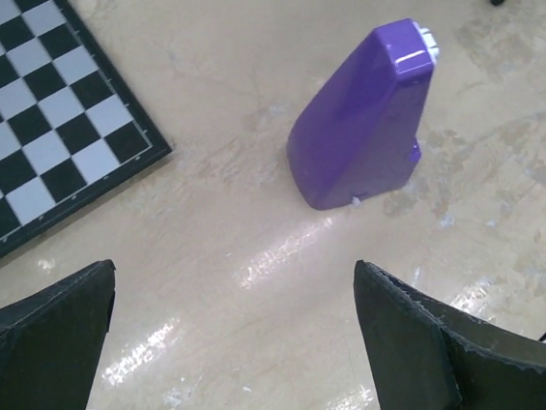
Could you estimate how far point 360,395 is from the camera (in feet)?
1.258

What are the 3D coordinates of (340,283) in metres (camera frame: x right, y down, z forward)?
(0.066, 0.077, 0.409)

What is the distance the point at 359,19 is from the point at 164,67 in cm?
23.5

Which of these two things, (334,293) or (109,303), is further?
(334,293)

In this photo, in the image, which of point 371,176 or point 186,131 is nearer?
point 371,176

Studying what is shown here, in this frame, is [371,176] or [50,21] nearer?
[371,176]

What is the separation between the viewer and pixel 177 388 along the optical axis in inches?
14.65

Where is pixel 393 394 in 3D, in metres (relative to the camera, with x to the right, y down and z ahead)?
(0.031, 0.049, 0.109)

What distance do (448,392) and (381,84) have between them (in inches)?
8.49

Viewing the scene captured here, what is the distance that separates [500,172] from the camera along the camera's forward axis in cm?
45.4

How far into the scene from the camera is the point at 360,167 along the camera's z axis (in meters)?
0.353

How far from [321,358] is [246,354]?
70 millimetres

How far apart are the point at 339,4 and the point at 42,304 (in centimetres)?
49.7

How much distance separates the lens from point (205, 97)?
45.1 cm

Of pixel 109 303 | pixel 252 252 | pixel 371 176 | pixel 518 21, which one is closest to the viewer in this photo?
pixel 109 303

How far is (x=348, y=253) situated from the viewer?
0.418 meters

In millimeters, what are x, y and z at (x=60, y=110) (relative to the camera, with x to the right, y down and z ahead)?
(-217, -96, 411)

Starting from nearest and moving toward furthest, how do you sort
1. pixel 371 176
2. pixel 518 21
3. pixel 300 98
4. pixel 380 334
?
1. pixel 380 334
2. pixel 371 176
3. pixel 300 98
4. pixel 518 21

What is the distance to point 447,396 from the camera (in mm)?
80

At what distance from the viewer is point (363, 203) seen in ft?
1.421

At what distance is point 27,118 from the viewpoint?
1.332 feet

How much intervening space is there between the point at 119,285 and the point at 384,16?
1.392 feet

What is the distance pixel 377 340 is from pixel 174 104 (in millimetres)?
381
